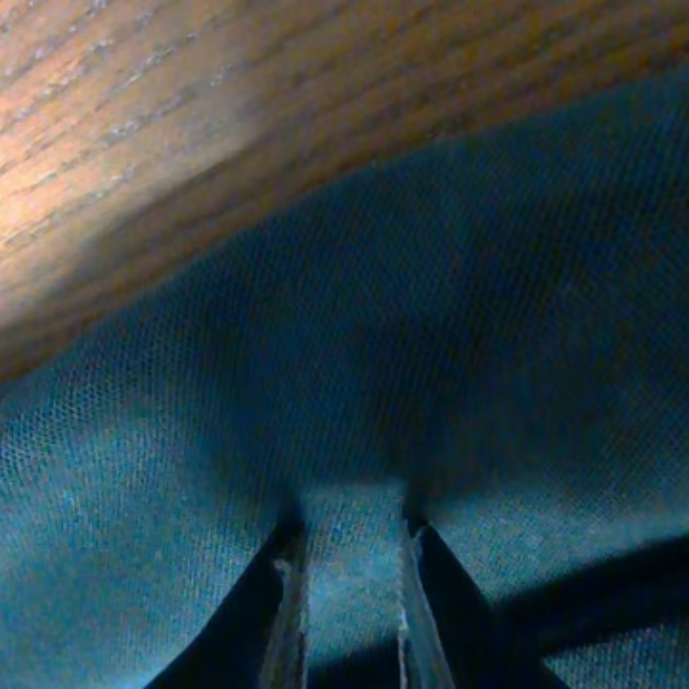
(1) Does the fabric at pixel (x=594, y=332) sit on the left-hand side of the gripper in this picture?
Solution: no
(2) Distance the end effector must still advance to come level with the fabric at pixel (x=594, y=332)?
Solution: 1.0 cm
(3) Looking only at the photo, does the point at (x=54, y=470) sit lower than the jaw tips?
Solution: no
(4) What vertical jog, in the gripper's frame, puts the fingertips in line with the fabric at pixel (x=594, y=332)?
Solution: up by 3.5 cm
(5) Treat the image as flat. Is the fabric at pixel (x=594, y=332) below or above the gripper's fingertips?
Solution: above
